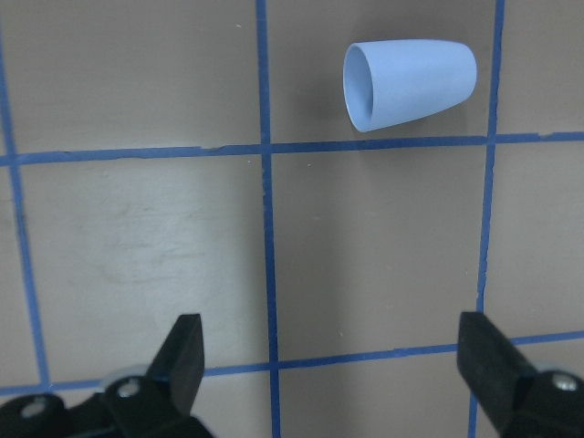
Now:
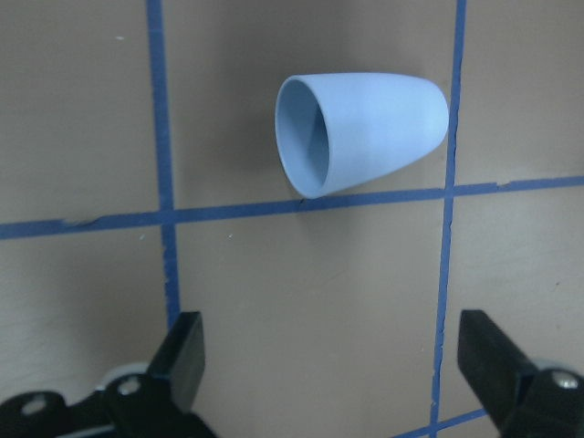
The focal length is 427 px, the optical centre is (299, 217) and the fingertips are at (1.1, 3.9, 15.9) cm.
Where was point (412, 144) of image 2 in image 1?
[441, 95]
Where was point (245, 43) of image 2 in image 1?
[323, 21]
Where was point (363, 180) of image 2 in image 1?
[402, 122]
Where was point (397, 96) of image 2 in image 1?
[431, 55]
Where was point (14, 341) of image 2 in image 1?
[168, 225]
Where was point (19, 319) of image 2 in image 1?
[172, 211]
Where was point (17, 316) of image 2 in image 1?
[171, 209]
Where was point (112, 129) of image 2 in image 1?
[231, 87]
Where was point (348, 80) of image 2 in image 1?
[392, 45]
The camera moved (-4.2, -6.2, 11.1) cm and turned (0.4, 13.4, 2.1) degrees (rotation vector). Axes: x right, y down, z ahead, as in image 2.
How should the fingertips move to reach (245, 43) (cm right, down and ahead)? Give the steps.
In image 1: (323, 21)
Lens distortion: small
Without the rotation = (323, 21) rotated by (-0.4, -13.4, -2.1) degrees = (215, 23)
Parallax in x = 215 − 245 = -30 px
Pixels from centre = 215 − 299 = -84 px
Depth = (focal length × move right − pixels from centre × move ahead) / parallax = (427 × (-4.2) − (-84) × 11.1) / (-30) = (-1793.4 − (-932.4)) / (-30) = -861 / (-30) = 28.7 cm
Right of the camera = (x − centre x) × depth / focal length = (245 − 299) × 28.7 / 427 = -3.6 cm
Down from the camera = (y − centre y) × depth / focal length = (43 − 217) × 28.7 / 427 = -11.7 cm
Offset = (right, down, depth) − fingertips = (-3.6, -11.7, 28.7) − (1.1, 3.9, 15.9) = (-4.7, -15.6, 12.8) cm
Is that point where the fingertips would close? no
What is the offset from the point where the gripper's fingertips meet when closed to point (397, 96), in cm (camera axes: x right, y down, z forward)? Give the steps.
In image 1: (431, 55)
Lens distortion: small
Without the rotation = (431, 55) rotated by (-0.4, -13.4, -2.1) degrees = (321, 62)
Parallax in x = 321 − 397 = -76 px
Pixels from centre = 321 − 299 = 22 px
Depth = (focal length × move right − pixels from centre × move ahead) / parallax = (427 × (-4.2) − 22 × 11.1) / (-76) = (-1793.4 − 244.2) / (-76) = -2037.6 / (-76) = 26.8 cm
Right of the camera = (x − centre x) × depth / focal length = (397 − 299) × 26.8 / 427 = 6.2 cm
Down from the camera = (y − centre y) × depth / focal length = (96 − 217) × 26.8 / 427 = -7.6 cm
Offset = (right, down, depth) − fingertips = (6.2, -7.6, 26.8) − (1.1, 3.9, 15.9) = (5.1, -11.5, 10.9) cm
Is that point where the fingertips would close? no
